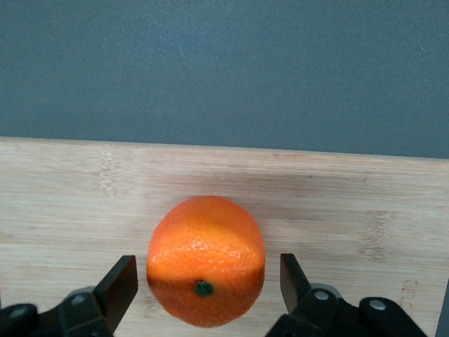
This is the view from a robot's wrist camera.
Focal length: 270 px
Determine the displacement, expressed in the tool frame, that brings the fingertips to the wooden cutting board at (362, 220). 10.1 cm to the right, 2.8 cm up, 1.9 cm forward
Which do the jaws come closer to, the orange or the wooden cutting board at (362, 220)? The orange
